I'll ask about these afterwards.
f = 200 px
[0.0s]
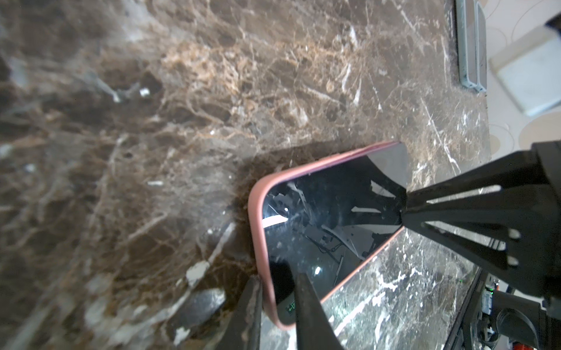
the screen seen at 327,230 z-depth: 0.113 m
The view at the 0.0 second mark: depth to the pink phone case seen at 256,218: 0.088 m
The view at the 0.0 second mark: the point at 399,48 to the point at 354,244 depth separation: 0.072 m
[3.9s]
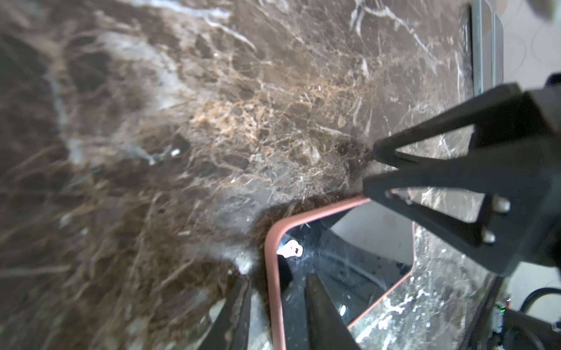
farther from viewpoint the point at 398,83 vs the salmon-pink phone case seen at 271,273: The point at 398,83
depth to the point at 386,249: 0.157 m
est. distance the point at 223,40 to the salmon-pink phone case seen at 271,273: 0.109 m
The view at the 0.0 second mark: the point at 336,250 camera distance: 0.118 m
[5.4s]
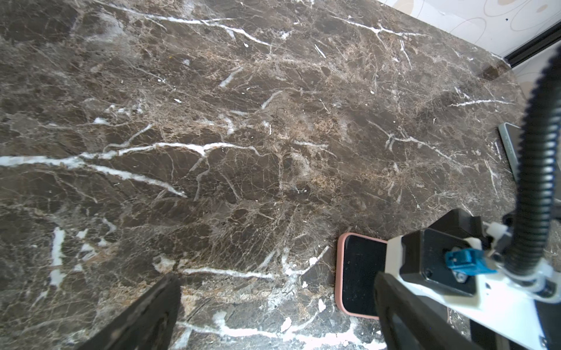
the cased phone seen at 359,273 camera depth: 0.207 m
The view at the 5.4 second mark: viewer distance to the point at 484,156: 0.367 m
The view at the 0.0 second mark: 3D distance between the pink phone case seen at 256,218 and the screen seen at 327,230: 0.047 m
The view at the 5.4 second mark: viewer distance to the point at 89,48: 0.195 m
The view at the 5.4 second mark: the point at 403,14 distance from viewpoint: 0.434 m
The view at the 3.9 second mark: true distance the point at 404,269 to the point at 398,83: 0.161 m
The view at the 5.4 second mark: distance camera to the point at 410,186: 0.282 m
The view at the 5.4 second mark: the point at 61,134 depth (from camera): 0.166 m
